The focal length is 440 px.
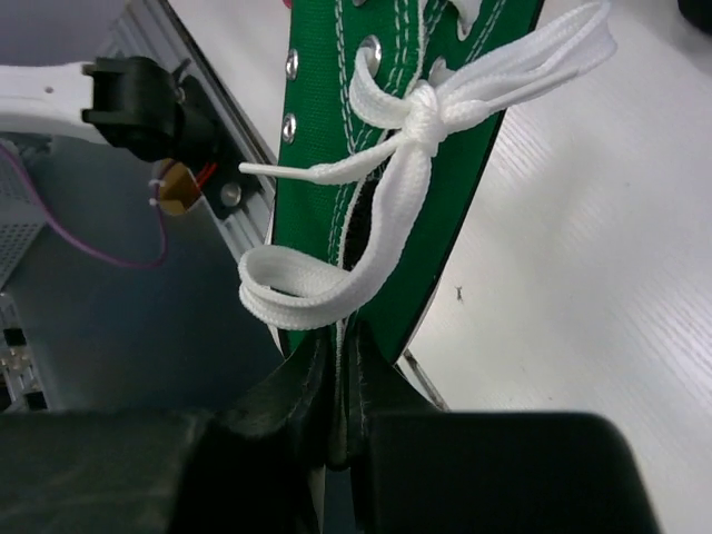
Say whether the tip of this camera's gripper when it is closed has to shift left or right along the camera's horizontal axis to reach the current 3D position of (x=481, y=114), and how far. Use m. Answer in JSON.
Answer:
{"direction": "right", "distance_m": 0.035}

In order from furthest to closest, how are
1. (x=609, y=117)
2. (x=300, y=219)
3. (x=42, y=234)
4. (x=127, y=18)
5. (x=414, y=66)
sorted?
(x=42, y=234) → (x=127, y=18) → (x=609, y=117) → (x=300, y=219) → (x=414, y=66)

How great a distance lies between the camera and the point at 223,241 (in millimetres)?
532

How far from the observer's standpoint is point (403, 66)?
10.7 centimetres

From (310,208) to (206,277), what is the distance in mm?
449

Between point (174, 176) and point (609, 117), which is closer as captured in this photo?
point (609, 117)

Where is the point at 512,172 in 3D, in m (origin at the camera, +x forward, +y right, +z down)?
(0.385, 0.135, -0.085)

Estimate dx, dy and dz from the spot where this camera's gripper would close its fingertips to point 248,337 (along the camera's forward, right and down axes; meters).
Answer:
(0.356, -0.121, 0.058)

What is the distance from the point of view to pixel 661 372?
327mm

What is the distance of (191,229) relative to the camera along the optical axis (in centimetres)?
55.8

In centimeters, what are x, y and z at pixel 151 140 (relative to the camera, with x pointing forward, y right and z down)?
(44.2, -20.9, -13.1)

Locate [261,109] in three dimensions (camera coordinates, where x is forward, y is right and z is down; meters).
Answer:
(0.519, -0.114, -0.190)

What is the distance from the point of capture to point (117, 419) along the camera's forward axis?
33 mm

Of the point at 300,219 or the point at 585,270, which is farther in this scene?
the point at 585,270

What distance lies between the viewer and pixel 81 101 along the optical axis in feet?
1.333

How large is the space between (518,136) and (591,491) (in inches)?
15.68

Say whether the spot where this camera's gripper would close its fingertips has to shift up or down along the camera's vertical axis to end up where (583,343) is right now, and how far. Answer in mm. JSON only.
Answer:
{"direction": "down", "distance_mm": 40}

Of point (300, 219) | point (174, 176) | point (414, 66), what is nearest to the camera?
point (414, 66)

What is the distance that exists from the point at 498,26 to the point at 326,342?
3.67 inches

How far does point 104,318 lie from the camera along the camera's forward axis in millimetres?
633

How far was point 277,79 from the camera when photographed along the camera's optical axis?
1.679ft

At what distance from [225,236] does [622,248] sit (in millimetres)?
408

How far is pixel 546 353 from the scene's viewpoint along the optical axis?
1.196 feet

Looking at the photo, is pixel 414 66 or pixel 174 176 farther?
pixel 174 176

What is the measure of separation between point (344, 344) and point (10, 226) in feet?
2.605

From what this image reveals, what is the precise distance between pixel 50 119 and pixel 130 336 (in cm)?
30.5

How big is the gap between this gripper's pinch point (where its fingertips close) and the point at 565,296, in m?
0.275
